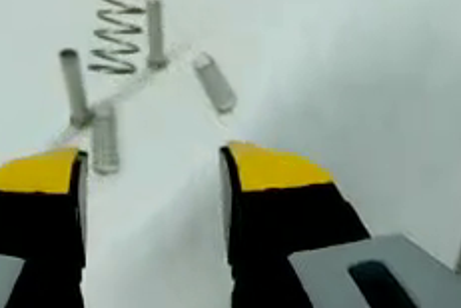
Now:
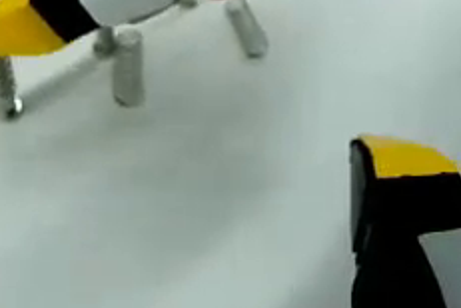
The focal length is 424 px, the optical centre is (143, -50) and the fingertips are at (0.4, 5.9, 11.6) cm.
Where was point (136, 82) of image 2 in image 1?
[113, 149]
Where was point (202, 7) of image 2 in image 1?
[170, 67]
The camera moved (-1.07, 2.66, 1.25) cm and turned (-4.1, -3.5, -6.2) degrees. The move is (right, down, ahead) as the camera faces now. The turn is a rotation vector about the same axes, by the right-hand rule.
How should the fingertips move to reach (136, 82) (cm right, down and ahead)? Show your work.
Match in image 1: (113, 149)
Lens distortion: too large to triangulate
Depth by eye ≈ 23.3 cm
Right of the camera ≈ -0.4 cm
Down from the camera ≈ 7.5 cm
Offset = (right, down, depth) - fingertips = (-0.4, 7.5, 23.3) - (0.4, 5.9, 11.6) = (-0.8, 1.6, 11.7) cm
Between the fingers? no
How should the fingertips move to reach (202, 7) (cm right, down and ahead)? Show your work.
Match in image 1: (170, 67)
Lens distortion: too large to triangulate
Depth by eye ≈ 30.8 cm
Right of the camera = (x - centre x) × depth / focal length = (202 - 143) × 30.8 / 424 = 4.3 cm
Down from the camera = (y - centre y) × depth / focal length = (7 - (-50)) × 30.8 / 424 = 4.1 cm
Offset = (right, down, depth) - fingertips = (4.3, 4.1, 30.8) - (0.4, 5.9, 11.6) = (3.9, -1.8, 19.2) cm
Between the fingers? no
